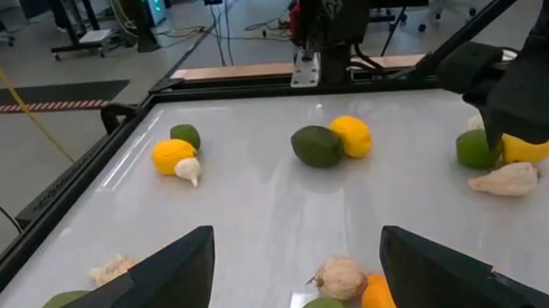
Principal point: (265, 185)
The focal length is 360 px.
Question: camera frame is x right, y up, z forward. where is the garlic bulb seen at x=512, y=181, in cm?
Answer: (27.3, 0.5, 39.7)

